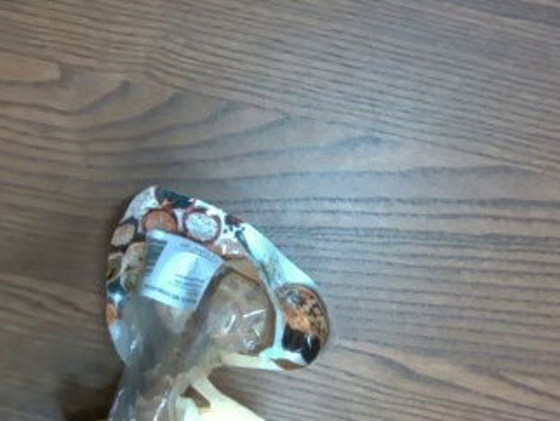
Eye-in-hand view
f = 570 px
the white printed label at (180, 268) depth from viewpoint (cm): 29
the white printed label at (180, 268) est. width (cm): 3
